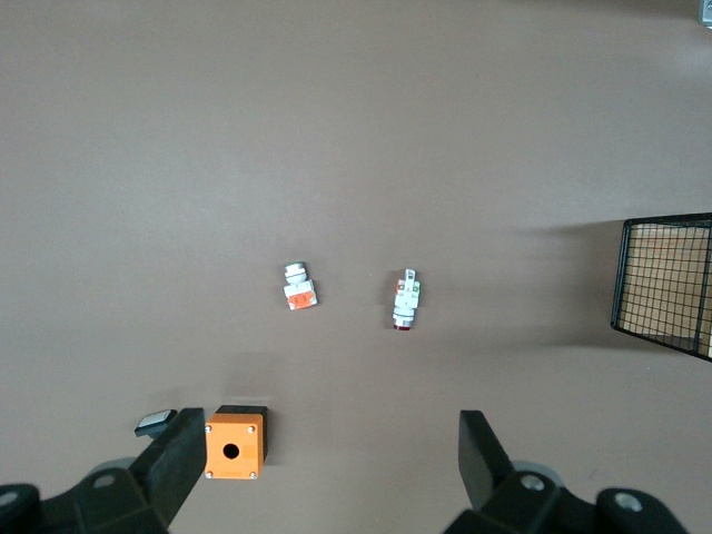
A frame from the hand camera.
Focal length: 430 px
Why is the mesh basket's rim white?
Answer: The mesh basket's rim is actually black, not white.
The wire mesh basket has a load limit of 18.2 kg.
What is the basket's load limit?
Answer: 18.2 kg
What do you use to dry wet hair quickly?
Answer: A hair dryer
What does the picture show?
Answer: A plain grey surface holds two small white components, an orange-faced box with a dark hole, a small dark object and part of a wire mesh basket, with black gripper fingers at the bottom.
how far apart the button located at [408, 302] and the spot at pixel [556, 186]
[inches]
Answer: 10.5 inches
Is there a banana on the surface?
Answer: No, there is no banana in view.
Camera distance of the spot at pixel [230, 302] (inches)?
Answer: 24.4 inches
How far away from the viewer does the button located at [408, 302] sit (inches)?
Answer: 22.9 inches
